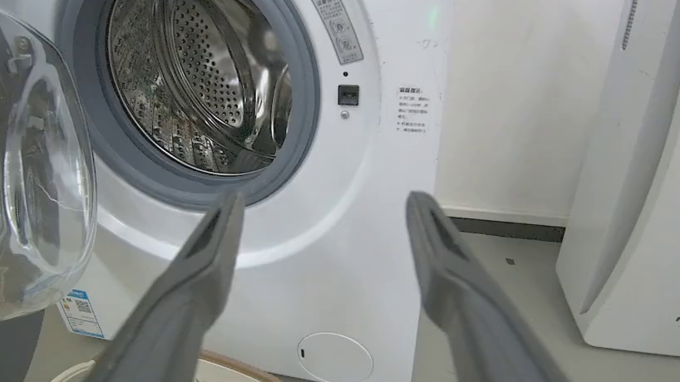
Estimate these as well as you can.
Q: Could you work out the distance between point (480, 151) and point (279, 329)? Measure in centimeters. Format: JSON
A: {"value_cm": 60.9}
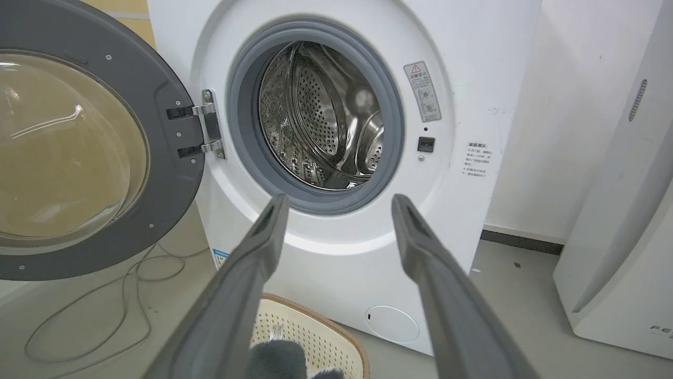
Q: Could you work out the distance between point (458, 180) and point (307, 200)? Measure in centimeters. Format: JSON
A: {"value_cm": 28.4}
